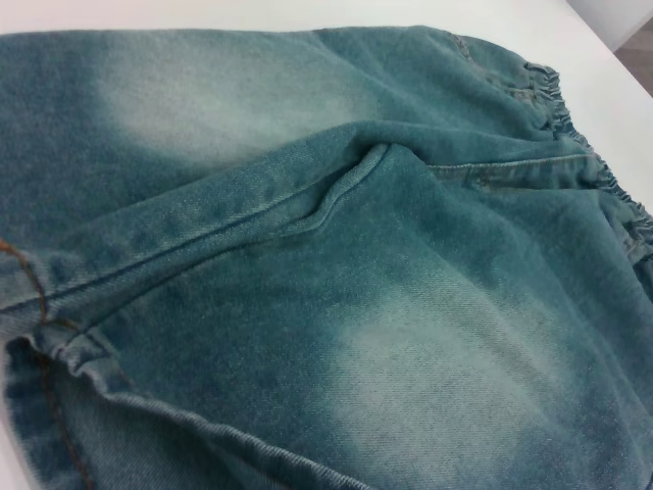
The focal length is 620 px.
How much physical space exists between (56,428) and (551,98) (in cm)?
47.8

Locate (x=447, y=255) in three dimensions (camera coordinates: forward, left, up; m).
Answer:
(0.351, -0.072, -0.004)

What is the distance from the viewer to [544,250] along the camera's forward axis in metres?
0.411

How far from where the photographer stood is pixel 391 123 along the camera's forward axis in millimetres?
341

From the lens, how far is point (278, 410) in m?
0.240

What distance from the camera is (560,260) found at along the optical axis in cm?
41.4

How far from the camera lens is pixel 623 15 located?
894mm

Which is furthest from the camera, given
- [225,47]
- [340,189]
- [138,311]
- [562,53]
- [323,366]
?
[562,53]

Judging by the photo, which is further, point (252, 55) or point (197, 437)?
point (252, 55)

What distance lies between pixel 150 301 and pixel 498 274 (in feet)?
0.706

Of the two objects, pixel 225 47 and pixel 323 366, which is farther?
pixel 225 47

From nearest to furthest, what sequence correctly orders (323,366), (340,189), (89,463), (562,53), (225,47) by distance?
(89,463) < (323,366) < (340,189) < (225,47) < (562,53)

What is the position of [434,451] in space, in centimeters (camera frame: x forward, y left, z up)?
(27.0, -4.9, -8.8)

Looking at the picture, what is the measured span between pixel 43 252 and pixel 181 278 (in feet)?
0.174

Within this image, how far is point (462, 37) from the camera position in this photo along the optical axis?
500mm

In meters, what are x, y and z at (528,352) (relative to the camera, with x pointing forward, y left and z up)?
(0.340, -0.113, -0.057)

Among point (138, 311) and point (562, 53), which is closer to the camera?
point (138, 311)

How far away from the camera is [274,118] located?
1.124 feet

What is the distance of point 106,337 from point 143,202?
0.167ft

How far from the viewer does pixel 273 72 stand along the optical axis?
36.5 cm

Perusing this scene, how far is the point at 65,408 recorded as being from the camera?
0.659 feet

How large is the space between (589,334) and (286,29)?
27.6 cm

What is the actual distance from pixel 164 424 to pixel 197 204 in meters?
0.083
